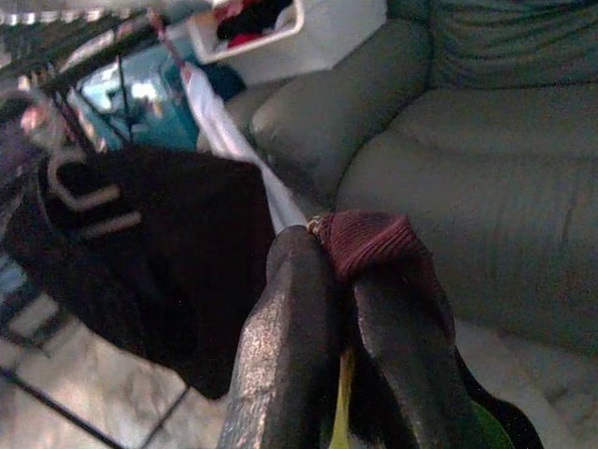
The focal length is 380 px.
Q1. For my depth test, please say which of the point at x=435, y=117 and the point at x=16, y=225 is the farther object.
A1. point at x=435, y=117

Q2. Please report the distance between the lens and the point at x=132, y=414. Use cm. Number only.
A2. 101.3

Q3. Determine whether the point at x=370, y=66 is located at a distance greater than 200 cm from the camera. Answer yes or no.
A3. no

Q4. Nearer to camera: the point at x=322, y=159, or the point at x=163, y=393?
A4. point at x=322, y=159

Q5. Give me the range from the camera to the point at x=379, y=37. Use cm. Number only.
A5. 88.7

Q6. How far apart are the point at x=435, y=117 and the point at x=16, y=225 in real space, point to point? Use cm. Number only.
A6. 76.2

